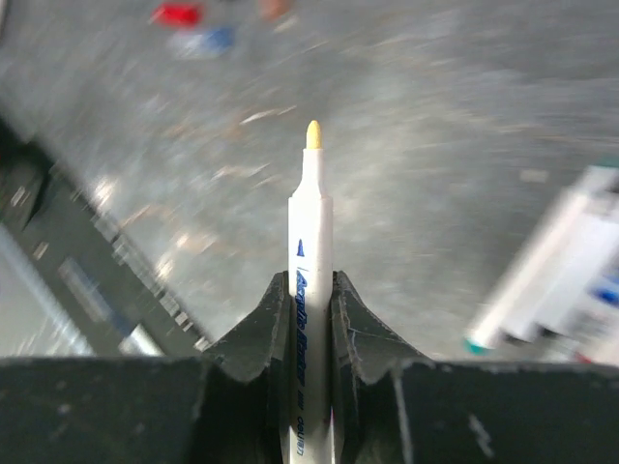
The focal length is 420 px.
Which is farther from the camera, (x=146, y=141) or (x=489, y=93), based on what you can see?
(x=146, y=141)

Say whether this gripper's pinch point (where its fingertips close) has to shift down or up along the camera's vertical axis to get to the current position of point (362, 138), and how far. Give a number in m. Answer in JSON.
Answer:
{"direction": "up", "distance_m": 0.069}

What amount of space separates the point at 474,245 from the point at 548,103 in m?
0.07

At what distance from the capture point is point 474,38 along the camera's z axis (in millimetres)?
198

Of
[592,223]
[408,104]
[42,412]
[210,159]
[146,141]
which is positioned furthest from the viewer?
[146,141]

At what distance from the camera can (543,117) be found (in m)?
0.19

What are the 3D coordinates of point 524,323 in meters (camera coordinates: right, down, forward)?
(0.104, 0.044, 0.198)

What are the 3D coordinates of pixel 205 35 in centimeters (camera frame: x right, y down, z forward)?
(-6.8, -12.8, 27.3)

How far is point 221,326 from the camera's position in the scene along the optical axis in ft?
1.00

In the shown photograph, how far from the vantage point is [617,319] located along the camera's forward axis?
17.7 cm

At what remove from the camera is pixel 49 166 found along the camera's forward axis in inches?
14.99

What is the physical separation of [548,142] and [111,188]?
0.31 m

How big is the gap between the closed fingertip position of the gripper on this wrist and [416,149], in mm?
107

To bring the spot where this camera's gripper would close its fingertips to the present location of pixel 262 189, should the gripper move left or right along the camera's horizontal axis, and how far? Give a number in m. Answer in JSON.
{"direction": "left", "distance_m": 0.032}

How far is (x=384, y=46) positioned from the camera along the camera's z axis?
22.0 centimetres

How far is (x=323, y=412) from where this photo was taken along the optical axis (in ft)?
0.37

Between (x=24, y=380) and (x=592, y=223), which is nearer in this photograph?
(x=24, y=380)

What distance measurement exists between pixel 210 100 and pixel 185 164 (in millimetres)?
50

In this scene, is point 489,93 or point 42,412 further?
point 489,93

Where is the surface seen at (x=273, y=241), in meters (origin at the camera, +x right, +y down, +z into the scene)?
(-0.023, 0.006, 0.272)

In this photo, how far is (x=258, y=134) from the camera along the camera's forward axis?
26.6cm

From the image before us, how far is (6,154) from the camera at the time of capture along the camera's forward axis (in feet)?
1.32

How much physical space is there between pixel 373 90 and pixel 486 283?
11.8cm

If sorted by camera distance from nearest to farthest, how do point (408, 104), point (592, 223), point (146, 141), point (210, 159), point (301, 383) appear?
1. point (301, 383)
2. point (592, 223)
3. point (408, 104)
4. point (210, 159)
5. point (146, 141)

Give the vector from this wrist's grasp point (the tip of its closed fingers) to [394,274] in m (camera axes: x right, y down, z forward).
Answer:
(0.046, 0.006, 0.084)

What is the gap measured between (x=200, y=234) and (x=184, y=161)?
5.3 centimetres

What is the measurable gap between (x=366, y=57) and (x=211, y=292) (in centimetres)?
18.9
